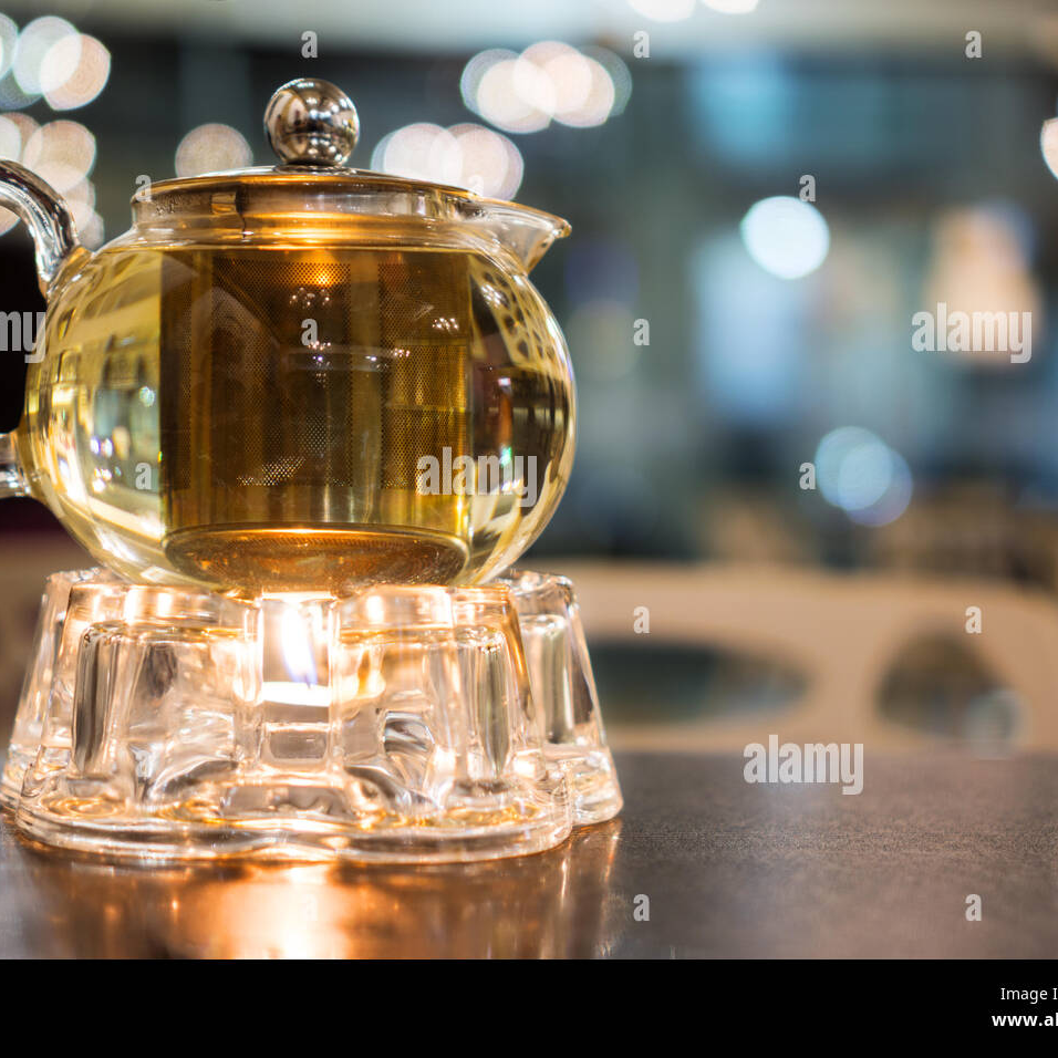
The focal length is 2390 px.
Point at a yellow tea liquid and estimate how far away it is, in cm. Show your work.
Location: (299, 415)
Opposite edges: (27, 411), (571, 419)
Size in the image = √((571 − 27)² + (419 − 411)²) = 544 px
True size ≈ 11.8 cm
Distance from the camera = focal length × true size / size in the image = 2390 × 11.8 / 544 = 51.8 cm
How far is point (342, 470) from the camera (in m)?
0.505
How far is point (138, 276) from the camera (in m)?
0.525
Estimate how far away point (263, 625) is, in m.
0.495
